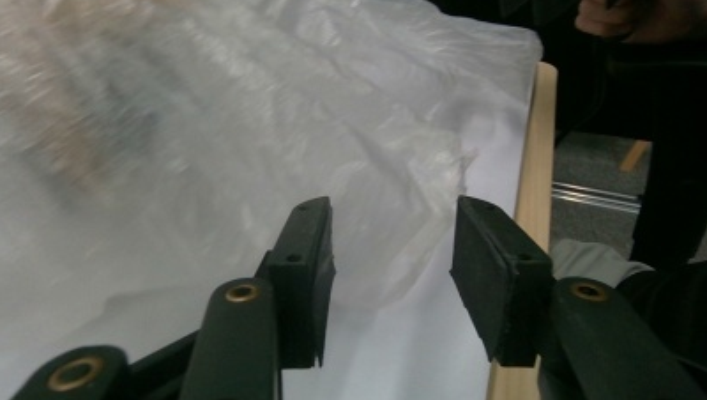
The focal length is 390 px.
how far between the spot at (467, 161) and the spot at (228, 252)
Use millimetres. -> 191 millimetres
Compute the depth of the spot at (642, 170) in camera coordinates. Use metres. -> 1.322 metres
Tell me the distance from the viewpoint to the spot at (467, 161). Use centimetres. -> 30.4 centimetres
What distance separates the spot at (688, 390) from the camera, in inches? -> 1.9 inches
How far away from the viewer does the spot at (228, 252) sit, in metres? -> 0.240 metres
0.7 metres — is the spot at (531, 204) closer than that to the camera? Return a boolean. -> true
